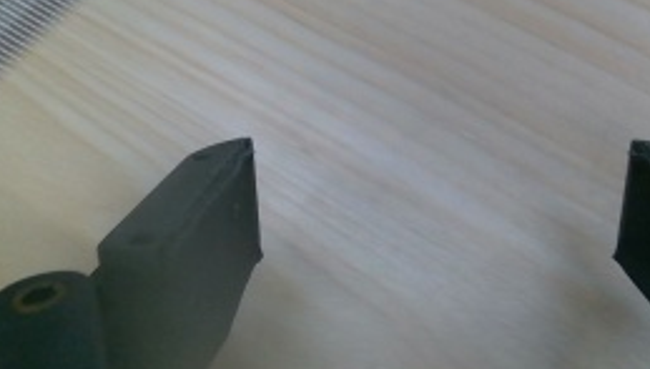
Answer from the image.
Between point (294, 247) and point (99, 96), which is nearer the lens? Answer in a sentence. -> Pretty sure it's point (294, 247).
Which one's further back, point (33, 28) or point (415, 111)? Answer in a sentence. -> Point (33, 28) is farther.
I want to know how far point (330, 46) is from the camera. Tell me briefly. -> 139 millimeters.
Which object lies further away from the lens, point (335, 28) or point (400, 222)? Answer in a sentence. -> I think point (335, 28).
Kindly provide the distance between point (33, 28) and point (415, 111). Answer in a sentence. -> It's about 105 millimeters.
